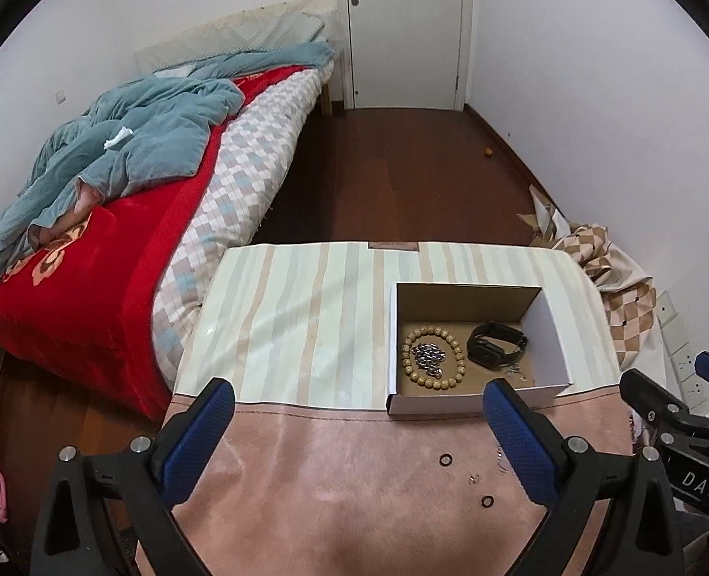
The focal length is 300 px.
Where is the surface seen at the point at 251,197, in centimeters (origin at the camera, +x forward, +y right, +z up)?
(55.3, -20.3, 17.9)

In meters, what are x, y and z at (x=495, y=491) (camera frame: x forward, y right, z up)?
(0.229, 0.142, -0.205)

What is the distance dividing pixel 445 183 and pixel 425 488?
135.3 centimetres

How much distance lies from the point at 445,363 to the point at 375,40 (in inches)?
87.43

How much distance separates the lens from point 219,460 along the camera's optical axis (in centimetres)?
25.8

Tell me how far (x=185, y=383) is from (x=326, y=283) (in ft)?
0.741

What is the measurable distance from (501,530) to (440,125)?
214.9cm

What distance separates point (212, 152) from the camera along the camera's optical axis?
23.51 inches

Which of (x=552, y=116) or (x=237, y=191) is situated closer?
(x=237, y=191)

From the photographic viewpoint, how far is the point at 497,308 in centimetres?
32.9

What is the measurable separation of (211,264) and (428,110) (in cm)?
220.7

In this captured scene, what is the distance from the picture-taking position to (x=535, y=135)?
1172 mm

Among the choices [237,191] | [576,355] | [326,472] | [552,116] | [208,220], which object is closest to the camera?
[326,472]

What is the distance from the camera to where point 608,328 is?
1.108 ft

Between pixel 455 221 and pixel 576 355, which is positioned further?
pixel 455 221

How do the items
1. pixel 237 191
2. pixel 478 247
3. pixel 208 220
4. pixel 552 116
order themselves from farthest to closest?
pixel 552 116 → pixel 237 191 → pixel 208 220 → pixel 478 247

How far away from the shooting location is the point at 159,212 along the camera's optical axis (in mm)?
449

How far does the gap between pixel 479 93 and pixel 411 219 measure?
1390 mm

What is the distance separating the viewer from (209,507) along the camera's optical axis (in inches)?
8.82

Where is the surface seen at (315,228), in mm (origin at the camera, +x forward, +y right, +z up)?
(1160, -151, 233)

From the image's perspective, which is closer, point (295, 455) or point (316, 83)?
point (295, 455)

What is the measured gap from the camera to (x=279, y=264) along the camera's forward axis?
43.0cm

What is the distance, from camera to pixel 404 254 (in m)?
0.430
